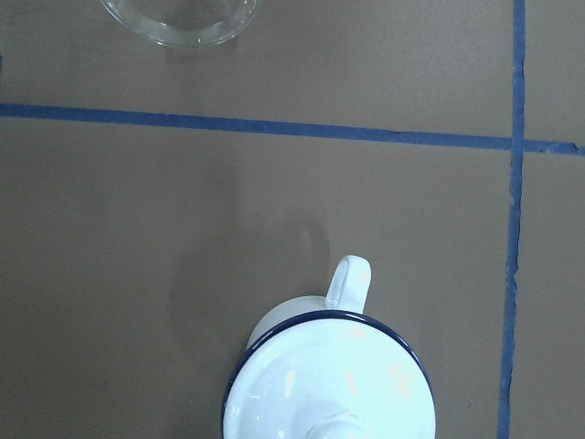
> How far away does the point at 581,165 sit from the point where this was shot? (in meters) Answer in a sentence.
In camera coordinates, the point at 581,165 has a depth of 0.333 m.
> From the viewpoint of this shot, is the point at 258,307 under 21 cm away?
no
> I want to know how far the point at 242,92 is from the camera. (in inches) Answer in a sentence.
The point at 242,92 appears at a camera distance of 12.5 in.
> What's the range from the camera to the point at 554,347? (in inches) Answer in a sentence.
The point at 554,347 lies at roughly 13.0 in from the camera.
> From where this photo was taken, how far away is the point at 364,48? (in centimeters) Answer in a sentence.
From where the picture was taken, the point at 364,48 is about 32.5 cm away.
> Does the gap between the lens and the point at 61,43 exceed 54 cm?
no
